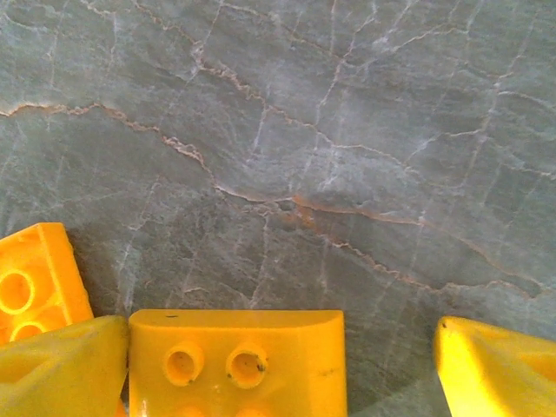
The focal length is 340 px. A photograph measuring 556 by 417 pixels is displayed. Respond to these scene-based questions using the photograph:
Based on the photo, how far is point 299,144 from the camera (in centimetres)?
10.4

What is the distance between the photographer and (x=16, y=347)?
72mm

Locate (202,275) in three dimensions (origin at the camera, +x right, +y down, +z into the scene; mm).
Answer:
(-24, 22, 105)

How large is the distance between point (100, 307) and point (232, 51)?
0.093 m

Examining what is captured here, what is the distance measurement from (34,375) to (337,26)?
0.377ft

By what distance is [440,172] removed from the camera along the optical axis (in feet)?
0.321

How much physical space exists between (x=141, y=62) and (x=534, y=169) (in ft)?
0.409

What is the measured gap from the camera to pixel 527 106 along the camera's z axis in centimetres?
9.6

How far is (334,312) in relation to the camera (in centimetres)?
9.8

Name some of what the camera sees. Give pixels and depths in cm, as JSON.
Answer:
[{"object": "yellow brick", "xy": [235, 365], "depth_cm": 8.3}]

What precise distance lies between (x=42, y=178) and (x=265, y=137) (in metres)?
0.078

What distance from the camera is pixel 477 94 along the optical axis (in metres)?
0.098

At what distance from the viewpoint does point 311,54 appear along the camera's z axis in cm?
10.5

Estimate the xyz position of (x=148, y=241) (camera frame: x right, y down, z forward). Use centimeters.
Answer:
(-4.2, 1.2, 10.8)

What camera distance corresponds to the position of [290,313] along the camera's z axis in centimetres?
9.8
